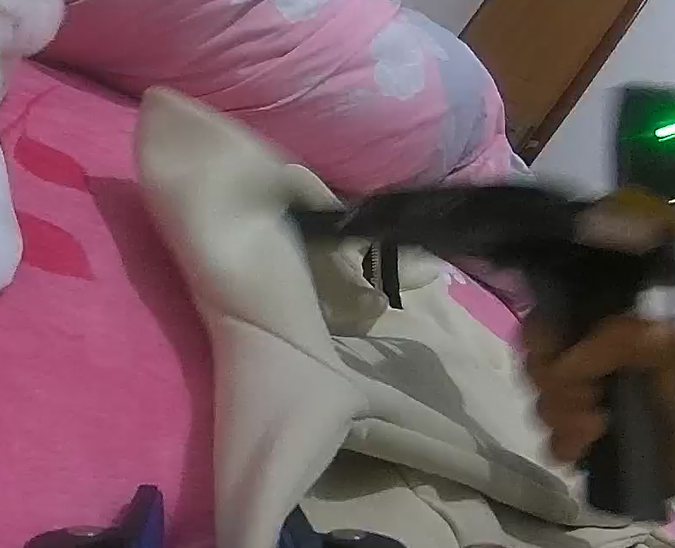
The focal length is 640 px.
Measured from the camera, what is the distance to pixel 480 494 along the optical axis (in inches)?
9.21

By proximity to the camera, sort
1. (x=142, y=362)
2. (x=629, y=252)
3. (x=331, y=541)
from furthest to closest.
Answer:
(x=629, y=252)
(x=142, y=362)
(x=331, y=541)

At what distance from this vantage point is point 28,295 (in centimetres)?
19.4

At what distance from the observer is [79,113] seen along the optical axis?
398 mm

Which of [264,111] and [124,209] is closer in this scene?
[124,209]

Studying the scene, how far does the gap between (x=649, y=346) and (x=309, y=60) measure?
1.433ft

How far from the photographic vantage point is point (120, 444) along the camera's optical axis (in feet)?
0.53

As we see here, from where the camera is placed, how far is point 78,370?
0.585 ft

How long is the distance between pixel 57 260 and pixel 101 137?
179 mm

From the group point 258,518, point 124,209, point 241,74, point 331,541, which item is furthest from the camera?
point 241,74

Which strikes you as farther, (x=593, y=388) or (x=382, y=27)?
(x=382, y=27)

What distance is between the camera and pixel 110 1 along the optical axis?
43.3cm

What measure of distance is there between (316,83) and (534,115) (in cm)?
179.1

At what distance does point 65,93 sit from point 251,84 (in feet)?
0.62

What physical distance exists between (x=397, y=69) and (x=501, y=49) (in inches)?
79.50

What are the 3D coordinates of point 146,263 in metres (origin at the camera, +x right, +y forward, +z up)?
(-0.086, 0.278, 0.006)

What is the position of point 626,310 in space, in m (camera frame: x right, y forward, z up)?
(0.126, 0.252, -0.012)

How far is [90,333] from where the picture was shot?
7.87 inches

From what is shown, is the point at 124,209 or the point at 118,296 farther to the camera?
the point at 124,209

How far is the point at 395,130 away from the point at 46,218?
20.12 inches

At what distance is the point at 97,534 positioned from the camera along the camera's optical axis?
94 mm

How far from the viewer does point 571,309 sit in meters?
0.26

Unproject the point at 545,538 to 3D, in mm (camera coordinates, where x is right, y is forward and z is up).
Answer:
(100, 262, -116)
